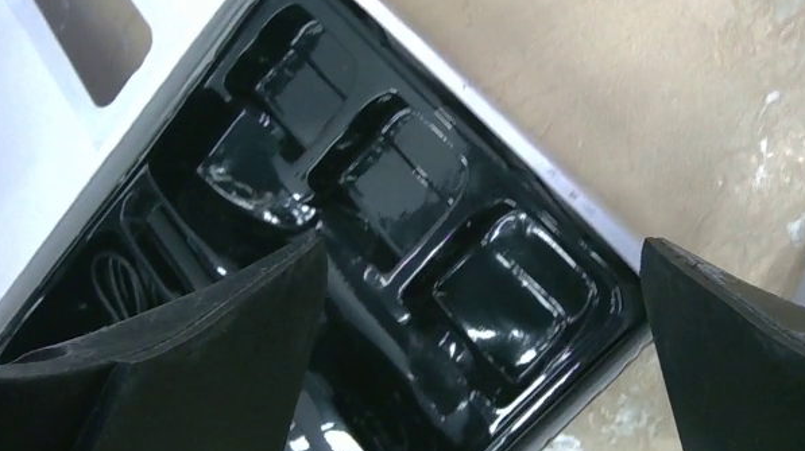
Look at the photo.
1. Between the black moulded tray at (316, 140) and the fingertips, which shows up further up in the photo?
the black moulded tray at (316, 140)
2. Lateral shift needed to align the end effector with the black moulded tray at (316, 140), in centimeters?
6.8 to the left
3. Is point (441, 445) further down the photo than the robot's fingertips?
yes
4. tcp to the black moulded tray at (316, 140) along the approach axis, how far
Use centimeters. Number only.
8.4
